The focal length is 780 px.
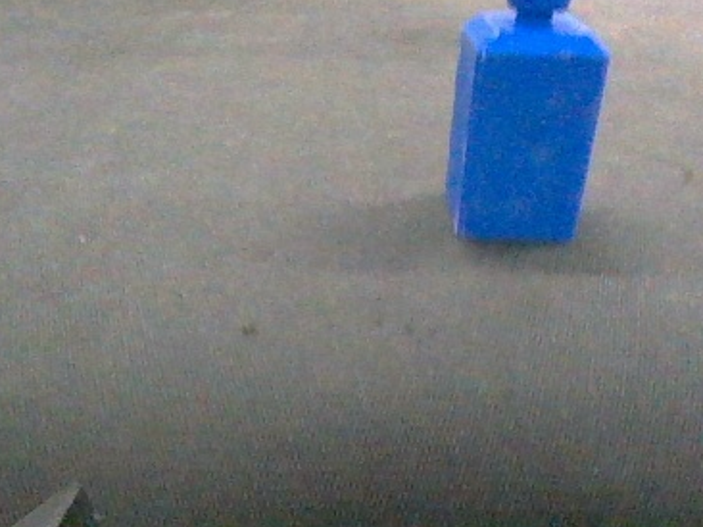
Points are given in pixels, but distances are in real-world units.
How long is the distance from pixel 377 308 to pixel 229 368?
0.054 meters

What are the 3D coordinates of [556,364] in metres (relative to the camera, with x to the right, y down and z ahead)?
(0.061, 0.030, 0.229)

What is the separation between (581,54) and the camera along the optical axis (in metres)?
0.267

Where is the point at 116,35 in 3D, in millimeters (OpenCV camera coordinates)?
(-193, -185, 663)

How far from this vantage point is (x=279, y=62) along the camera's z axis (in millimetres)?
585

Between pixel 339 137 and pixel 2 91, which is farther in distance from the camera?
pixel 2 91

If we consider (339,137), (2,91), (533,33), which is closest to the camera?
(533,33)

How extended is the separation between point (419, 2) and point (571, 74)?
0.653m

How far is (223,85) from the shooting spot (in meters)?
0.517

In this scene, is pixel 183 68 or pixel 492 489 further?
pixel 183 68

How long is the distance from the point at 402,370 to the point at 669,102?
36.5 cm

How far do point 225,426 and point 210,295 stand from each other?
0.200 ft

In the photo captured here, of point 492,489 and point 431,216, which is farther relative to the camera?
point 431,216

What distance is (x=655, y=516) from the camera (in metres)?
0.202

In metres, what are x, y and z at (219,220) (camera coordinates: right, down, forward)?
(-0.052, -0.017, 0.313)

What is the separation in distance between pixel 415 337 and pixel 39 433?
0.111m

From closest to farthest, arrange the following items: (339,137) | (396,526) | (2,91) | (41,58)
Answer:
(396,526)
(339,137)
(2,91)
(41,58)

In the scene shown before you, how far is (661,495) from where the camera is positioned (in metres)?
0.202

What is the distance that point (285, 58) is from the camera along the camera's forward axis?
60.0 cm

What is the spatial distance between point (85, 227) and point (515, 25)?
17.5cm

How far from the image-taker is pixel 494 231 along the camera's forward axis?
297 millimetres

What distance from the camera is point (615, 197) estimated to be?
0.344 metres

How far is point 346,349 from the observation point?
0.761ft
